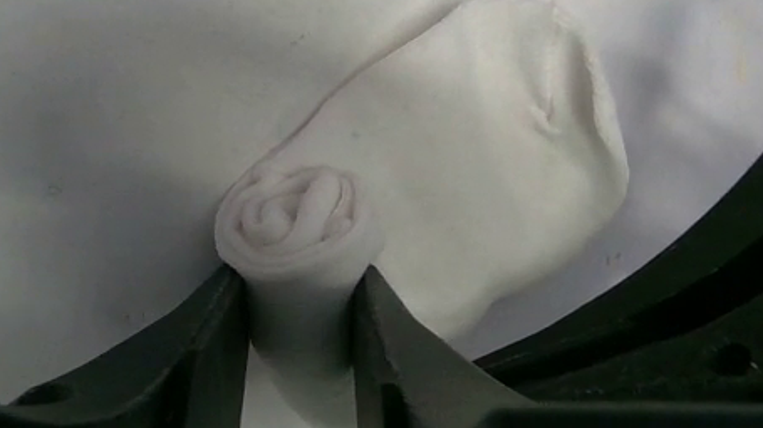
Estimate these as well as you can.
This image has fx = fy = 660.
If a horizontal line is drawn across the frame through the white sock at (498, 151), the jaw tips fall below it.
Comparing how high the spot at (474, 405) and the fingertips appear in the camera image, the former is lower.
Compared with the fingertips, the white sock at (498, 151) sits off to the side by 0.053 m to the right.
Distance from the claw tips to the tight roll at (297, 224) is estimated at 0.015 m.
